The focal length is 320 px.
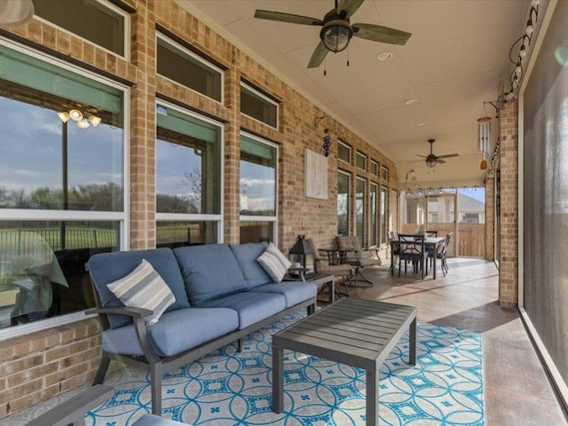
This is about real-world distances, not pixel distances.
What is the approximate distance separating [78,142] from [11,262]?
91cm

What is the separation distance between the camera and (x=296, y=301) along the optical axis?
307 cm

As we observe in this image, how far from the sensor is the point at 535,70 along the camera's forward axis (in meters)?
3.00

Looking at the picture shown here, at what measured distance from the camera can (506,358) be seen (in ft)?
8.46

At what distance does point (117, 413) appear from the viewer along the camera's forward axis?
1916mm

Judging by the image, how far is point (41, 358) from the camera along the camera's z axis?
2.07 m

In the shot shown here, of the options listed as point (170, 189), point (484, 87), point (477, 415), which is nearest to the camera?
point (477, 415)

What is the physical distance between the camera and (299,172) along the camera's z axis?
5033 mm

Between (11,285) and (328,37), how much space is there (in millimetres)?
2755

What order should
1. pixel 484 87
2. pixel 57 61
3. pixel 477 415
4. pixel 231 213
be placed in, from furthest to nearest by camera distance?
1. pixel 484 87
2. pixel 231 213
3. pixel 57 61
4. pixel 477 415

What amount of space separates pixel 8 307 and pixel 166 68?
2227 millimetres

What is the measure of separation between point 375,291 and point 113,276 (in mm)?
3801

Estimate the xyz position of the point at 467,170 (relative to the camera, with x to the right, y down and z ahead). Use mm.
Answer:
(5623, -1311, 9715)

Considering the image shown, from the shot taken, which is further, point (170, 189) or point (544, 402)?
point (170, 189)

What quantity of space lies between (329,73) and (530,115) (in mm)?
2384

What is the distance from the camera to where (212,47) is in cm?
338

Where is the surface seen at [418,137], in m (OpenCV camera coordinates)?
(3.17, -1.78, 7.51)

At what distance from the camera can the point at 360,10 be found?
9.78 feet

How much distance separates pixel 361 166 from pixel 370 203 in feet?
3.46

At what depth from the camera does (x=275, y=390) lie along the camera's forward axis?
191cm

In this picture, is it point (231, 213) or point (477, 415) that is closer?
point (477, 415)

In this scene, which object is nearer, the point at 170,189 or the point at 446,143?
the point at 170,189

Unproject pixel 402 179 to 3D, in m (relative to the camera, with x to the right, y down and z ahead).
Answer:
(3.97, -1.13, 10.68)
